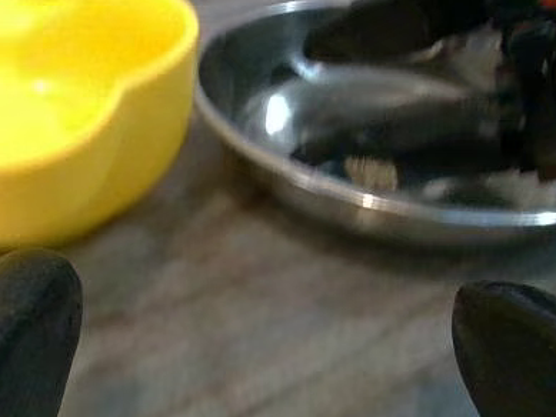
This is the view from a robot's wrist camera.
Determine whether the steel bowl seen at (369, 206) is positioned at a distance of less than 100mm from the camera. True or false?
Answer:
false
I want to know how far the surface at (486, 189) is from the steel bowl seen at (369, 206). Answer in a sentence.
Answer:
Between the surface at (486, 189) and the steel bowl seen at (369, 206), the distance is 63mm.
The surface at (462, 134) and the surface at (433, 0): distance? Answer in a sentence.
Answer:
Measured point to point, the surface at (462, 134) and the surface at (433, 0) are 65mm apart.
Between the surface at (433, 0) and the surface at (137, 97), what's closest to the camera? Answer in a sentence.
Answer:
Of the surface at (433, 0) and the surface at (137, 97), the lower depth value goes to the surface at (137, 97).
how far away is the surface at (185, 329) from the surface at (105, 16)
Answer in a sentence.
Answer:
In the real scene, the surface at (105, 16) and the surface at (185, 329) are separated by 118mm, point to point.
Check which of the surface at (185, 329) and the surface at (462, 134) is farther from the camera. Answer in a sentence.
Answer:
Between the surface at (185, 329) and the surface at (462, 134), the object deeper in the scene is the surface at (462, 134).
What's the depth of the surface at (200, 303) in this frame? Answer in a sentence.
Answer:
The picture puts the surface at (200, 303) at a depth of 156mm.
